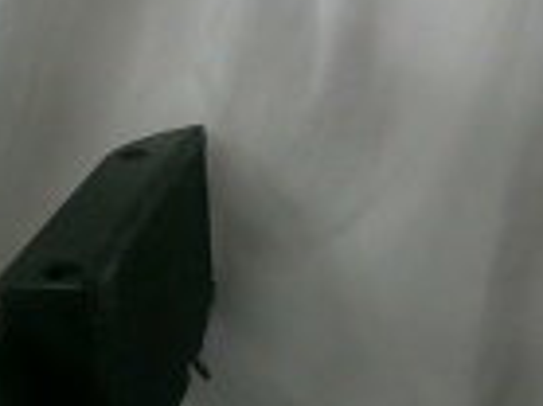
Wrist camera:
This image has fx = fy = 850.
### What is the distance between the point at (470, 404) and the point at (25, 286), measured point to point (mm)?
50

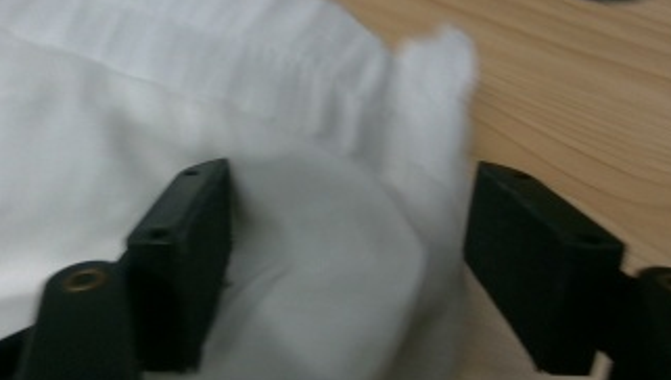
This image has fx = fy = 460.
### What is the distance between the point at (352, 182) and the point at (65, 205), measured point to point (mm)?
79

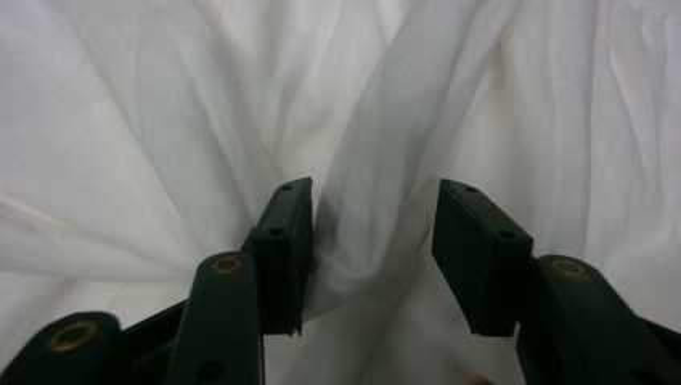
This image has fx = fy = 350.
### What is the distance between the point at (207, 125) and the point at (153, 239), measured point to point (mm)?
46

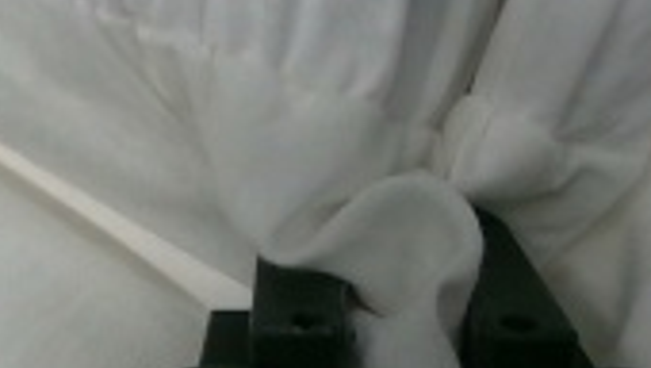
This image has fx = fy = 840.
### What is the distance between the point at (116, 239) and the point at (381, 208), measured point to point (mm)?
49

